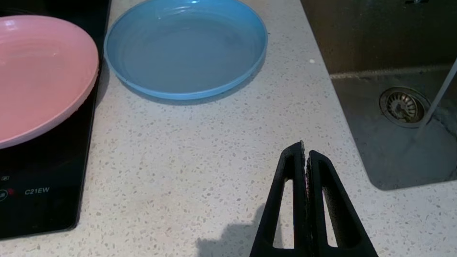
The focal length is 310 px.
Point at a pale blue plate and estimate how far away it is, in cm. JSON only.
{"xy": [185, 45], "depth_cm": 40.5}
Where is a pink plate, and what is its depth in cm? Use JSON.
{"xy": [31, 55], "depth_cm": 36.2}
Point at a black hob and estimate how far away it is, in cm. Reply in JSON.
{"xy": [25, 177], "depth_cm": 29.1}
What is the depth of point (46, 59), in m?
0.36
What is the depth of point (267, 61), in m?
0.40
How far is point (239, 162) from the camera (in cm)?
31.6
